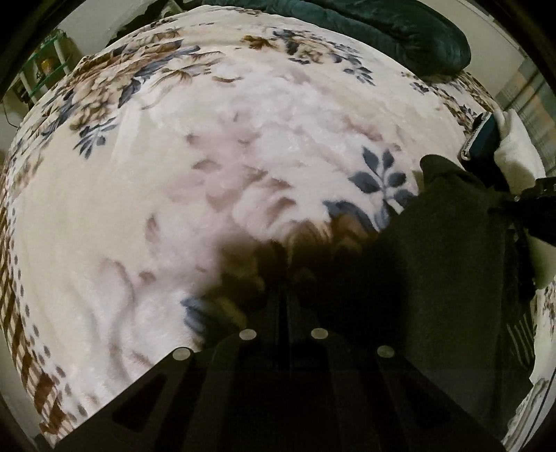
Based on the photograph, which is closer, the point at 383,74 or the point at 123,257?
the point at 123,257

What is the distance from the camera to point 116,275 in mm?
107

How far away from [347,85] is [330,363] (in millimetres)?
274

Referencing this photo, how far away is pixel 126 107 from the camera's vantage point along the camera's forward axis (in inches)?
6.02

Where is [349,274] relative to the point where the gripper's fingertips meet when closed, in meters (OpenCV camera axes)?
(0.045, -0.010, 0.000)

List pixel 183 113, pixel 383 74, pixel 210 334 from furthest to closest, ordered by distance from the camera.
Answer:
pixel 383 74 > pixel 183 113 > pixel 210 334

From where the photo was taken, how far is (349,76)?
0.695ft

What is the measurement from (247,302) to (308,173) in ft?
0.32

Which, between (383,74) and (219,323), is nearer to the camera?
(219,323)

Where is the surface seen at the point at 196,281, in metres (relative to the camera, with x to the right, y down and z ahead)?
(-0.048, 0.026, 0.116)

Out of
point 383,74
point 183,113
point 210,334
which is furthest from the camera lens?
point 383,74

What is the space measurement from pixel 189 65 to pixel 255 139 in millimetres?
167

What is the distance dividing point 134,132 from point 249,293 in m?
0.17

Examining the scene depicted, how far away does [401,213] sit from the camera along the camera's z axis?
0.15 meters

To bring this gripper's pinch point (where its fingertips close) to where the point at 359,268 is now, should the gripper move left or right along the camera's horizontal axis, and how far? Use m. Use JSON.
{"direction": "right", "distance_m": 0.054}

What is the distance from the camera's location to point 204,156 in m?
0.14

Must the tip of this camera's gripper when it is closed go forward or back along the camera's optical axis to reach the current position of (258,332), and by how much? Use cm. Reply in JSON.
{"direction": "back", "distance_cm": 5.0}

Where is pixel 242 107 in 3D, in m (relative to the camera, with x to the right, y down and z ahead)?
(-0.033, -0.113, 0.163)

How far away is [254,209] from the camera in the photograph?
13.6 cm

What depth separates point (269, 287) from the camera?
0.402 ft

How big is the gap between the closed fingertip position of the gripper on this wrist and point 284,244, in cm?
3.0

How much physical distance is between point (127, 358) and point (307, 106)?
9.75 inches

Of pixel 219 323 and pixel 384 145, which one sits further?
pixel 384 145

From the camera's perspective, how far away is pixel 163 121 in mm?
148

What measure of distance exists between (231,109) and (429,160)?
19.6 cm

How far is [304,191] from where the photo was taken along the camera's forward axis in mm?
145

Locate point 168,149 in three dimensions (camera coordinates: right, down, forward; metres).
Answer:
(-0.086, -0.067, 0.140)
